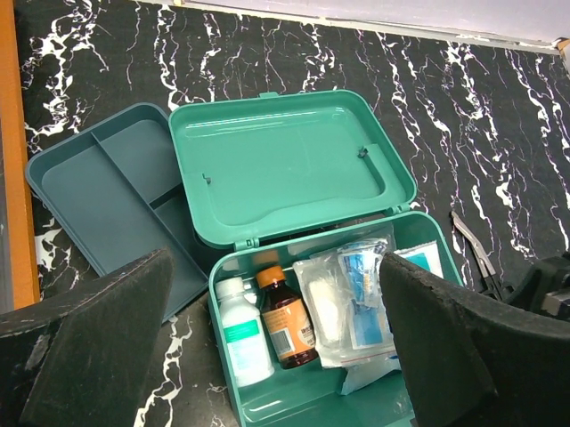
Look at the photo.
By how much should the gripper move forward to bring its tips level with the blue-teal divided tray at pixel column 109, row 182, in metres? Format: JSON

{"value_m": 0.194}

How far laterally do the gripper fingers have to travel to be aligned with the blue-teal divided tray, in metres? Format: JSON Count right as positive.

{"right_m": -0.188}

